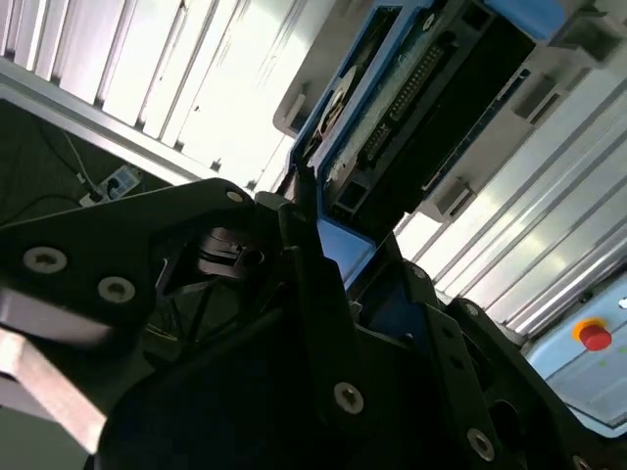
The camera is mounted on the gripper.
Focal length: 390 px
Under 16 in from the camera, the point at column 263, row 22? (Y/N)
Y.
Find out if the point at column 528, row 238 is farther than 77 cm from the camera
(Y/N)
N.
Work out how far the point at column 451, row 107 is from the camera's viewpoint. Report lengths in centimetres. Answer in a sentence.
The range from the camera to the point at column 451, row 107 is 10 cm.
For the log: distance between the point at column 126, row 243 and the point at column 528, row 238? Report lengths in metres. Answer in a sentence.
The point at column 126, row 243 and the point at column 528, row 238 sit about 0.44 m from each other.
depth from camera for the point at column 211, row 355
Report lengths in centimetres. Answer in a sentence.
The point at column 211, row 355 sits 7 cm from the camera.
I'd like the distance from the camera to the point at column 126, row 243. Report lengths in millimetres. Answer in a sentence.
From where the picture was taken, the point at column 126, row 243 is about 75 mm away.
